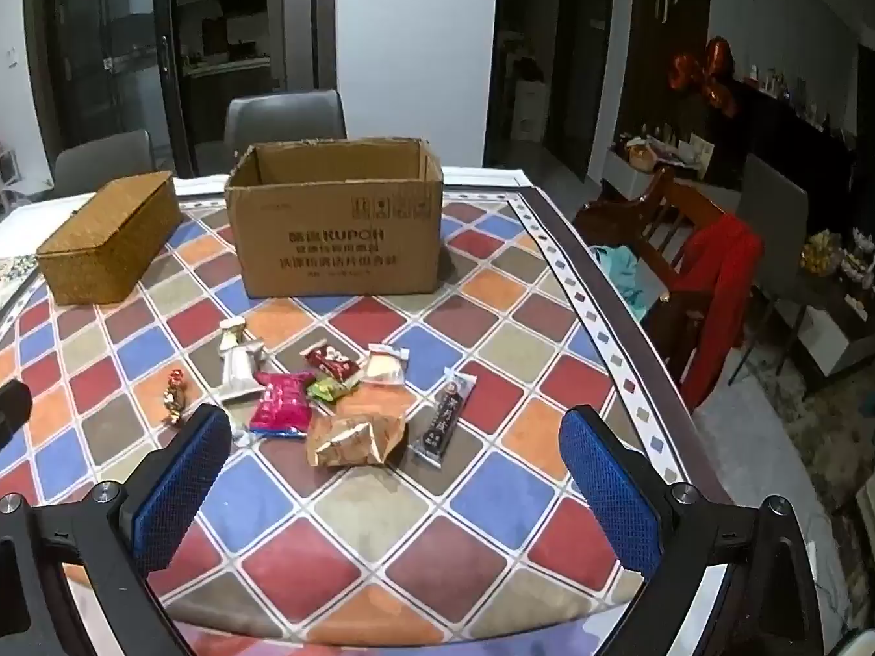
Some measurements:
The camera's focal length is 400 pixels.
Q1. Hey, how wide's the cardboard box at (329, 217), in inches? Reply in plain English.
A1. The cardboard box at (329, 217): about 8.9 in.

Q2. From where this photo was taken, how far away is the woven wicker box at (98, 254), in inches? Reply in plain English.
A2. Roughly 16.5 in from the viewpoint.

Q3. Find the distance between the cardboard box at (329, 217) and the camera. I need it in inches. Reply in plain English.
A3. Maybe 16.2 in.

